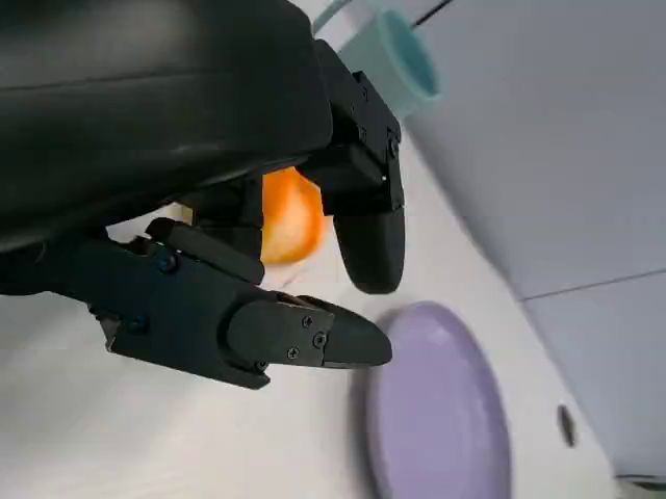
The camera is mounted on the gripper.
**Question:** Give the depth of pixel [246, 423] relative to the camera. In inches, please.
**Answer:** It's 8.5 inches away.

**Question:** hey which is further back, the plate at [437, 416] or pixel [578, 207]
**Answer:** I'd go with pixel [578, 207].

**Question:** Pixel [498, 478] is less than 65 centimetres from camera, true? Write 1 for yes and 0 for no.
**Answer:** 1

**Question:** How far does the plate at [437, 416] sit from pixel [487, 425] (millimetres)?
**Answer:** Estimated: 72 millimetres.

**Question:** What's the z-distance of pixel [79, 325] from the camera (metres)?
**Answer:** It's roughly 0.174 metres from the lens.

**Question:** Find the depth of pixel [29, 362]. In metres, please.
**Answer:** About 0.158 metres.

